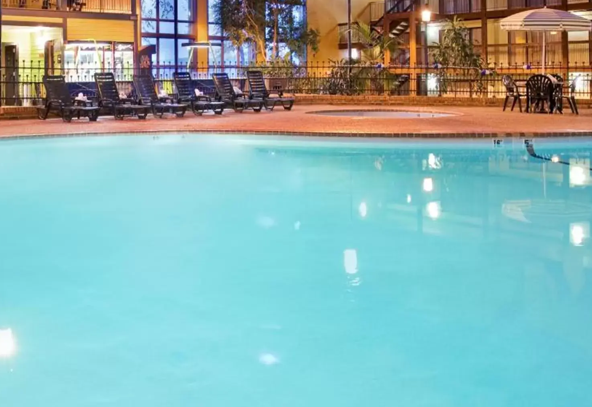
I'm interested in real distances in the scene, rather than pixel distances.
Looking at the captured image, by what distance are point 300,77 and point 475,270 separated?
53.4 feet

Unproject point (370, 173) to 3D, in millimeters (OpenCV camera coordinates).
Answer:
(670, -283, 7221)

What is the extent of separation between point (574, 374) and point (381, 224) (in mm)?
2377

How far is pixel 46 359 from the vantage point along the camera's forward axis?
2.44 metres

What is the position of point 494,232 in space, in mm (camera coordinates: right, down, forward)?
(1148, 162, 4699)

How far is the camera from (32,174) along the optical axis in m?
6.78

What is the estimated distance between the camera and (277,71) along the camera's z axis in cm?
2046

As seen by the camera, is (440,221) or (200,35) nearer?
(440,221)

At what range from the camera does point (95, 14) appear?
715 inches

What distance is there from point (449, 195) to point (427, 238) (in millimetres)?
1600

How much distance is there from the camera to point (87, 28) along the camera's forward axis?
18491 mm

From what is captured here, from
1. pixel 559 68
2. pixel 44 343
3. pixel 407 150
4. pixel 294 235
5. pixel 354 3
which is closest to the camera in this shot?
pixel 44 343

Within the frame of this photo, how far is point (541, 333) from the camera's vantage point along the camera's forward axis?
2.92m

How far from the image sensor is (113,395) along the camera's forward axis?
86.1 inches

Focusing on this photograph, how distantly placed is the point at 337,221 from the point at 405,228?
17.1 inches

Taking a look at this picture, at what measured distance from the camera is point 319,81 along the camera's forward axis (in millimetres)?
21152

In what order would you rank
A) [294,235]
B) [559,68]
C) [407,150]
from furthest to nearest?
[559,68] > [407,150] > [294,235]

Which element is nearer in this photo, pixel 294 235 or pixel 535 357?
pixel 535 357

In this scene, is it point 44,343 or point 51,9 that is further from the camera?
point 51,9

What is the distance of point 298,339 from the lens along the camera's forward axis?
275 cm

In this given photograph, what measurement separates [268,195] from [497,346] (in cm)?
327

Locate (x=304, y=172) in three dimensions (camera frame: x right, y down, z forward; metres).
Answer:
(0.07, -0.30, 7.25)

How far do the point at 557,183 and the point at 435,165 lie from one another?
1408 mm
